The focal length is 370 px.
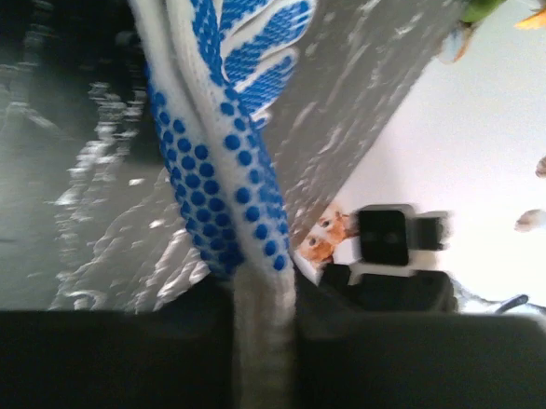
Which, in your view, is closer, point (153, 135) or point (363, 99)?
point (153, 135)

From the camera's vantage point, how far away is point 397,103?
24.05 inches

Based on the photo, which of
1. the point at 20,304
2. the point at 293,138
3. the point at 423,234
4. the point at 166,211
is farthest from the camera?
the point at 293,138

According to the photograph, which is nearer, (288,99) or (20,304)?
(20,304)

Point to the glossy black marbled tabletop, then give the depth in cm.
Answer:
(62,193), 15.0 cm

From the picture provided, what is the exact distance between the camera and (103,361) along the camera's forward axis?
0.03m

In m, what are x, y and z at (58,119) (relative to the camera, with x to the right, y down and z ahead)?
(-0.077, -0.030, 0.128)

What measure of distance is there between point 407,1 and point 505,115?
40.0 cm

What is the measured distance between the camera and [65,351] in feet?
0.10

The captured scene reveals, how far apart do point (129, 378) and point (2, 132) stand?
0.12m

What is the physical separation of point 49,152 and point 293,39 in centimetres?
14.1

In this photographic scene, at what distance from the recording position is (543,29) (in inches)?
24.13

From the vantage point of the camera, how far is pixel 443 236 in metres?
0.25

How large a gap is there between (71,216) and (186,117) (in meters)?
0.11

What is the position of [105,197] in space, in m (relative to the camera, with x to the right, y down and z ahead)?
(-0.081, -0.004, 0.174)

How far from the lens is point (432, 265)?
0.25m

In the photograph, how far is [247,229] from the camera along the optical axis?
0.275 feet

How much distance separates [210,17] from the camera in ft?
0.29
